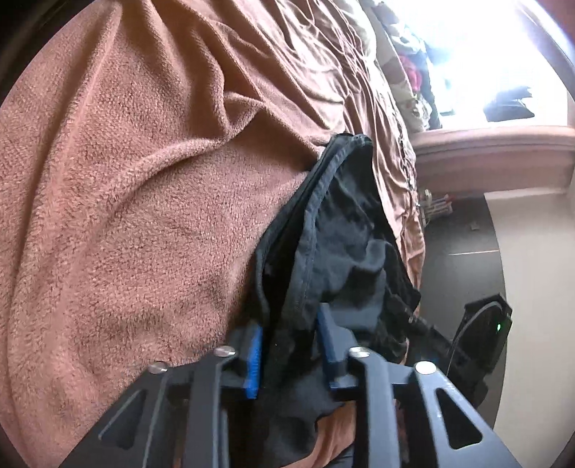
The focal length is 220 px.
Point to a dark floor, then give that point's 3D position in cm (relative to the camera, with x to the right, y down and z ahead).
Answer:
[458, 234], at (147.1, -1.9, 150.9)

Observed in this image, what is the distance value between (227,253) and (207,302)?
0.026 meters

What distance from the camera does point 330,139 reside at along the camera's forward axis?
21.4 centimetres

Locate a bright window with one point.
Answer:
[480,59]

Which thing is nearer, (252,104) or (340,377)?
(340,377)

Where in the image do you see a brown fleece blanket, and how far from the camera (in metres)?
(134, 202), 0.072 metres

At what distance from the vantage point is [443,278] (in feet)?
4.675

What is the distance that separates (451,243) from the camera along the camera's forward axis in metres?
1.520

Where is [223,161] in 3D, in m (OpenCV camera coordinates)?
(-0.034, -0.038, 0.110)

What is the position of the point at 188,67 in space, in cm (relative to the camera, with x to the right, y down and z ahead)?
(-5.4, -9.3, 8.9)

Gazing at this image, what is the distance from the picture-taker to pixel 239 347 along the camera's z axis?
0.081 meters

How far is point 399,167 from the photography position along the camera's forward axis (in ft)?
1.709

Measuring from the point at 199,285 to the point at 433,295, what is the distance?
181.8cm

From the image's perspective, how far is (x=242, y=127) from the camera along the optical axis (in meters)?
0.111

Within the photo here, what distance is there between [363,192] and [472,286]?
1.706m

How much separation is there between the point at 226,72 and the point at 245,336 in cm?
14.7

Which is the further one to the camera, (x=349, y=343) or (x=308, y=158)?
(x=308, y=158)

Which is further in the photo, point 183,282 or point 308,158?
point 308,158

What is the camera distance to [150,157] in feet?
0.235

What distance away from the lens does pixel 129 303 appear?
0.064 meters
